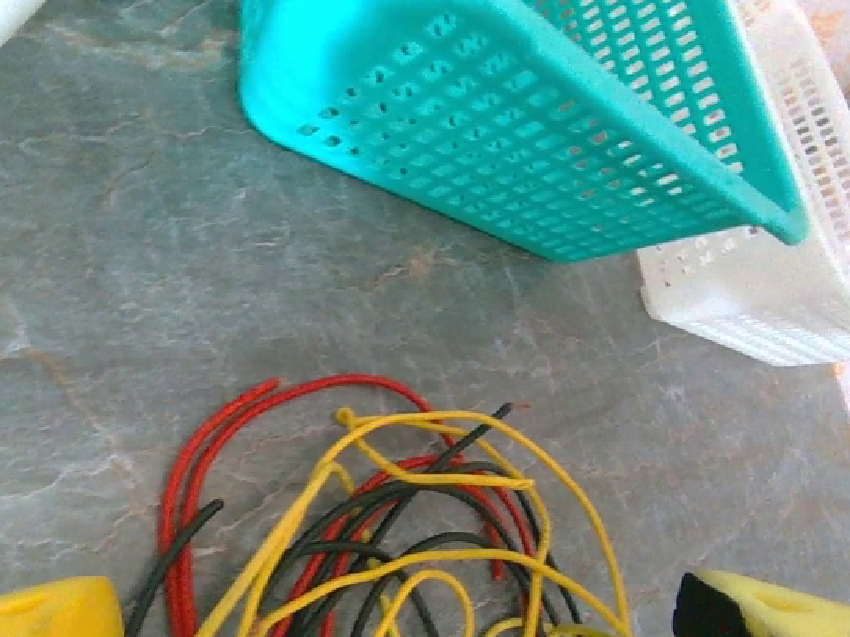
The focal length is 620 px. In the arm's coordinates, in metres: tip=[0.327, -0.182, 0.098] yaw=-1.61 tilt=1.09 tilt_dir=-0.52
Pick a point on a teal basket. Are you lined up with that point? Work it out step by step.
Teal basket: pixel (576, 127)
Spot straight below the gripper: (174, 631)
Gap right in the picture ≈ 0.074 m
Gap up in the picture ≈ 0.148 m
Picture right, in the arm's axes = (cos(yaw), sin(yaw)) = (cos(-1.61), sin(-1.61)) = (-0.039, -0.999)
Picture up, in the arm's axes = (-sin(yaw), cos(yaw)) = (0.999, -0.039)
Move = gap right * picture right + gap up * picture up = 0.074 * (-0.039, -0.999) + 0.148 * (0.999, -0.039) = (0.145, -0.080) m
Target = tip + move = (0.327, -0.182) + (0.145, -0.080) = (0.472, -0.262) m
Length of the move = sqrt(0.145^2 + (-0.080)^2) = 0.166 m
Lined up (within 0.02 m)? 0.166 >= 0.02, so no
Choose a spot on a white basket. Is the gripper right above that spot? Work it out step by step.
White basket: pixel (813, 303)
Spot straight below the gripper: (174, 631)
Gap right in the picture ≈ 0.266 m
Gap up in the picture ≈ 0.157 m
Picture right, in the arm's axes = (cos(yaw), sin(yaw)) = (cos(-1.61), sin(-1.61)) = (-0.039, -0.999)
Picture up, in the arm's axes = (-sin(yaw), cos(yaw)) = (0.999, -0.039)
Move = gap right * picture right + gap up * picture up = 0.266 * (-0.039, -0.999) + 0.157 * (0.999, -0.039) = (0.146, -0.272) m
Target = tip + move = (0.327, -0.182) + (0.146, -0.272) = (0.473, -0.454) m
Length of the move = sqrt(0.146^2 + (-0.272)^2) = 0.309 m
Lined up (within 0.02 m)? 0.309 >= 0.02, so no
